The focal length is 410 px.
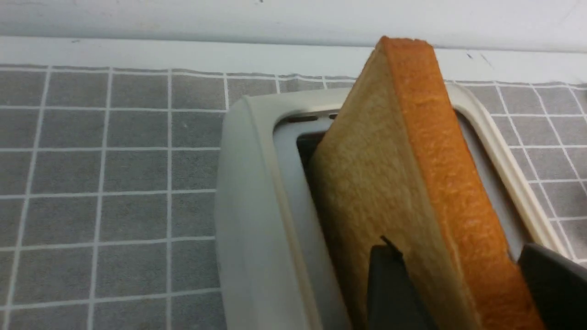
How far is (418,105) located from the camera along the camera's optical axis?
0.366 feet

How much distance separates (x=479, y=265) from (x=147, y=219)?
0.247 m

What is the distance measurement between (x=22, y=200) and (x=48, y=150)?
42mm

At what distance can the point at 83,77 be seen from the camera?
343 millimetres

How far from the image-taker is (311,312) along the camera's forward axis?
0.424 ft

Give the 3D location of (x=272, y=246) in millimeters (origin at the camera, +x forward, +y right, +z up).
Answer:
(142, -8, -26)

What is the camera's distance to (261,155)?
6.14 inches

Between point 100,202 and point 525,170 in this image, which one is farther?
point 525,170

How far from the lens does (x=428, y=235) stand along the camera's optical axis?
0.105 m

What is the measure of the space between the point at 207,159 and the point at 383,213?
8.91 inches

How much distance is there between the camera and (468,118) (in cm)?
20.0

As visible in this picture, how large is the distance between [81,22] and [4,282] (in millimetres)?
233

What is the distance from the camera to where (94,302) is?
262 millimetres

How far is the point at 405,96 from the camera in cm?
11.2

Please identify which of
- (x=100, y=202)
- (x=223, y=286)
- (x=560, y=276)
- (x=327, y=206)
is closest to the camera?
(x=560, y=276)

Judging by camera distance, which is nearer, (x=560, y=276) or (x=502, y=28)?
(x=560, y=276)

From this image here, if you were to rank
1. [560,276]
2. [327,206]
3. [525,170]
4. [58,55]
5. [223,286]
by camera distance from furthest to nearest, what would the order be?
[525,170] > [58,55] > [223,286] > [327,206] > [560,276]

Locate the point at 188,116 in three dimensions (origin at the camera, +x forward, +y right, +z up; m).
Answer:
(0.344, -0.089, 0.045)

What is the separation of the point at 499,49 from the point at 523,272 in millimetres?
454

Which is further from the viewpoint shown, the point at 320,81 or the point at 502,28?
the point at 502,28

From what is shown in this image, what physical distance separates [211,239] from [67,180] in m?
0.110

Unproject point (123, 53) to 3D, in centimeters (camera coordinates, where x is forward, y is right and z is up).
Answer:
(36.3, -15.0, 10.2)

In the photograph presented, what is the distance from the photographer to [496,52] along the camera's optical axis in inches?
18.80
